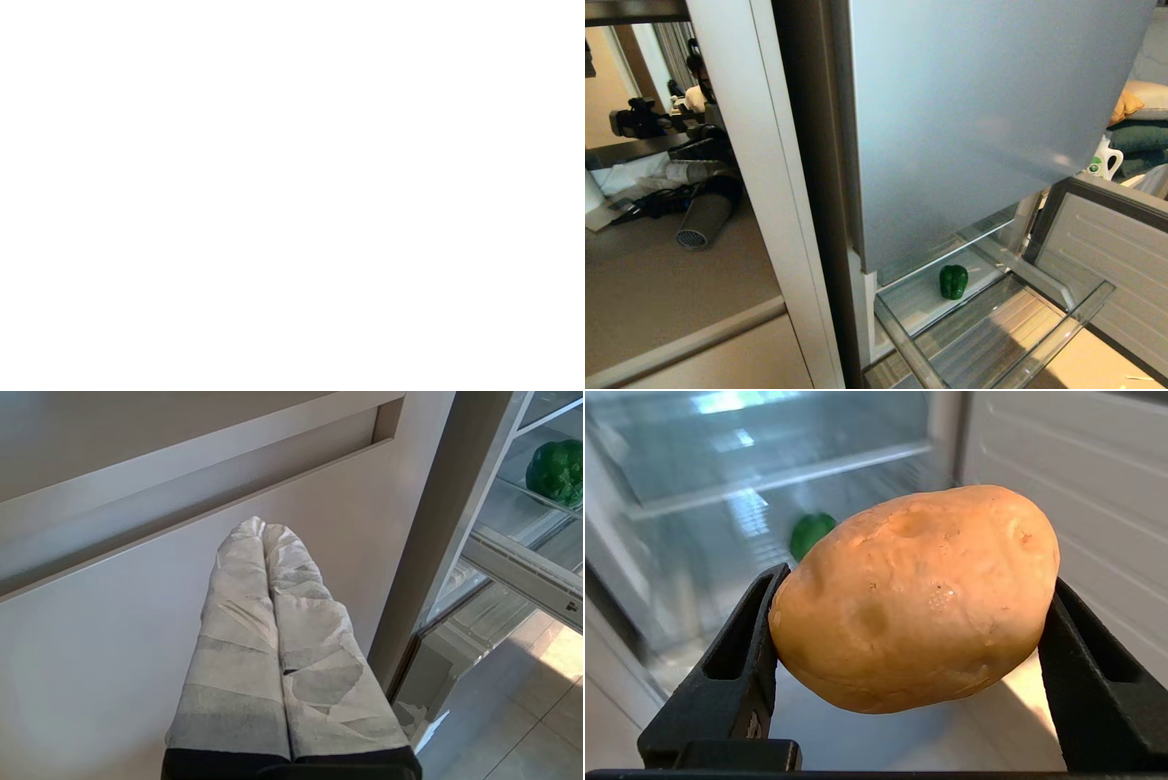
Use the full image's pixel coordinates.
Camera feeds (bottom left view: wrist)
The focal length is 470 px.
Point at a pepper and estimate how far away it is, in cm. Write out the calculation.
Pixel: (561, 471)
Edge pixels: (550, 500), (575, 439)
Size in the image = √((575 − 550)² + (500 − 439)²) = 66 px
True size ≈ 8.1 cm
Distance from the camera = focal length × true size ÷ size in the image = 470 × 8.1 ÷ 66 = 57.7 cm
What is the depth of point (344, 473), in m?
0.319
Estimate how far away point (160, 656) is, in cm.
32.4
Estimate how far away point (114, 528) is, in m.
0.243
